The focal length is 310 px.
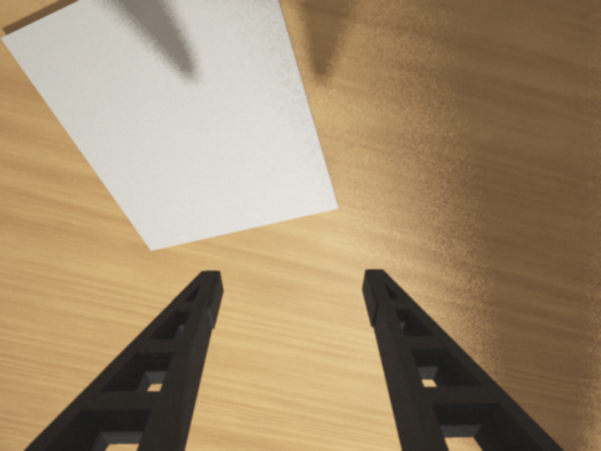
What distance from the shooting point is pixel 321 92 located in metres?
0.13

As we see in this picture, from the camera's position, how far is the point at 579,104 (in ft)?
0.40

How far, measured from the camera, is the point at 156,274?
19.5 centimetres

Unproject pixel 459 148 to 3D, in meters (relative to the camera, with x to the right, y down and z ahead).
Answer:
(0.069, -0.034, 0.136)

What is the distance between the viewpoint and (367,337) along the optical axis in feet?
0.69

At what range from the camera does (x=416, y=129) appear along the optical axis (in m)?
0.13

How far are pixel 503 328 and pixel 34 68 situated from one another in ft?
0.91

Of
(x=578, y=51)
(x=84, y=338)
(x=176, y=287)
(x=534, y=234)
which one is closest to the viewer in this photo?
(x=578, y=51)

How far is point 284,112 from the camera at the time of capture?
13.0 cm

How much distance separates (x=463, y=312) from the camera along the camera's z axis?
0.626ft

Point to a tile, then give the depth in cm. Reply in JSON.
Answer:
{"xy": [183, 111], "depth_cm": 13.3}

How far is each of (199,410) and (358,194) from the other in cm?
26.0

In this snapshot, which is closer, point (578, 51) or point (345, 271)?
point (578, 51)

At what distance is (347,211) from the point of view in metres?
0.16

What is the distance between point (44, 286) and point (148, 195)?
0.12 metres

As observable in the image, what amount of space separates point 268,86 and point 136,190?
85 mm

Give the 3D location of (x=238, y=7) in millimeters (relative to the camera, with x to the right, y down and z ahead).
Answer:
(-22, -77, 111)

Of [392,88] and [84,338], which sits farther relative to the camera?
[84,338]
